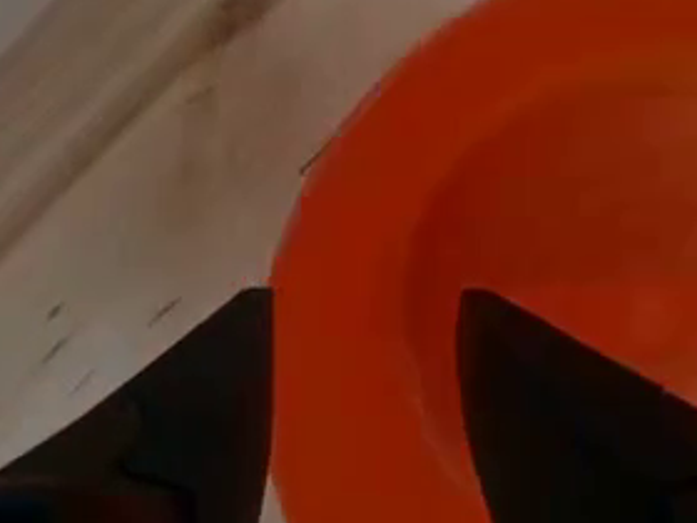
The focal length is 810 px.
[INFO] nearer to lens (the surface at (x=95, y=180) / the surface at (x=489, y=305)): surface at (x=489, y=305)
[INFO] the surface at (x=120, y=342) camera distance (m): 0.147
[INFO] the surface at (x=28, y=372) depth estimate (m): 0.145
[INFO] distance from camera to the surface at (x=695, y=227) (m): 0.148
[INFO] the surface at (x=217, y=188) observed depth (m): 0.143
